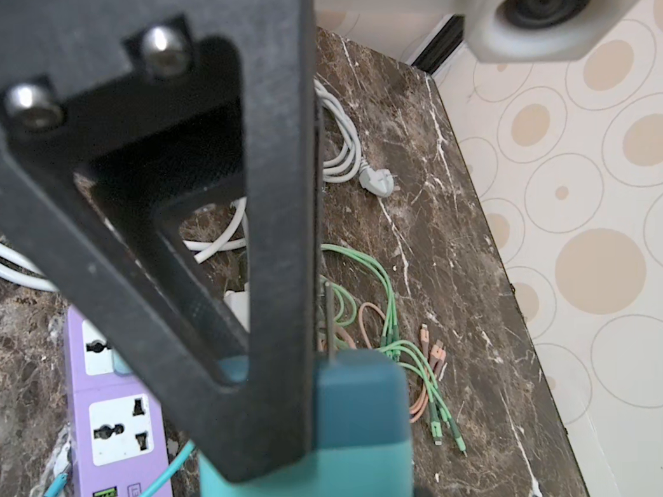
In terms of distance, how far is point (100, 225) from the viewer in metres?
0.072

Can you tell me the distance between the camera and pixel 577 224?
0.601 m

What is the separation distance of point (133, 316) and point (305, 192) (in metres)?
0.033

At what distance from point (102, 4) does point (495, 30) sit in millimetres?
87

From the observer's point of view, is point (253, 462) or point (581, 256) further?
point (581, 256)

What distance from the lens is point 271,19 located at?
0.207 ft

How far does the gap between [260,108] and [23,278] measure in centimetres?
28.8

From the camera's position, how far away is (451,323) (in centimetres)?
51.3

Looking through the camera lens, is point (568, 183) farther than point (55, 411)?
Yes

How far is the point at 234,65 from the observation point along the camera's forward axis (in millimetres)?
69

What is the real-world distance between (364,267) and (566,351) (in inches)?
13.04

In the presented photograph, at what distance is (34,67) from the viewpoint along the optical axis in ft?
0.199

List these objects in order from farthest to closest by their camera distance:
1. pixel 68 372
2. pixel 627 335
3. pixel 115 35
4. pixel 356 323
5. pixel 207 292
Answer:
pixel 627 335 → pixel 356 323 → pixel 68 372 → pixel 207 292 → pixel 115 35

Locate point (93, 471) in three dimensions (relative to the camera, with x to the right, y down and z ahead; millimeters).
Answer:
(-136, 119, 231)

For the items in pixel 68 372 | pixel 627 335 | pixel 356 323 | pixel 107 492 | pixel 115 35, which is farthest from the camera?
pixel 627 335

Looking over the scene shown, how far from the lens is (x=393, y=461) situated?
0.079m

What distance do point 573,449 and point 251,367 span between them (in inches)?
25.38

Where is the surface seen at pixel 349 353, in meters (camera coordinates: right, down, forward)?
(0.003, 0.021, 0.089)

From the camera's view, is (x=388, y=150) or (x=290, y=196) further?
(x=388, y=150)

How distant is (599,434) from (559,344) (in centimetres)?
11.3

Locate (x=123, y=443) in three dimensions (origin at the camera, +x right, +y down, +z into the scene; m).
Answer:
(-0.125, 0.109, 0.245)

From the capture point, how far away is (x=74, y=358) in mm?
250

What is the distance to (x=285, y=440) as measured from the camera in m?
0.070
